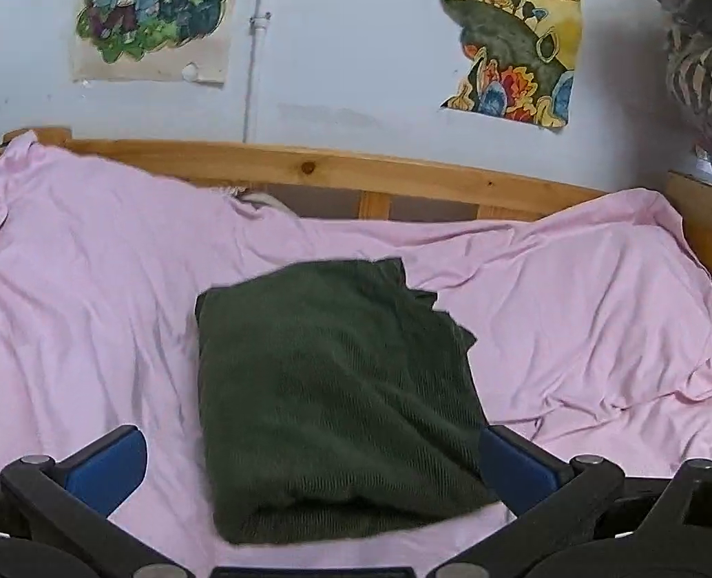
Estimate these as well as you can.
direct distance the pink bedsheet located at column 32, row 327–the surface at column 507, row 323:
0.555 m
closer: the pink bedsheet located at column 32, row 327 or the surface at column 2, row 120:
the pink bedsheet located at column 32, row 327
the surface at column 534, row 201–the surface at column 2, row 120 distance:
0.874 m
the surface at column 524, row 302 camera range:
0.694 m
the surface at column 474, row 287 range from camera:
0.710 m
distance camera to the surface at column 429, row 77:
0.770 m
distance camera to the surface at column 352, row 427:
0.354 m
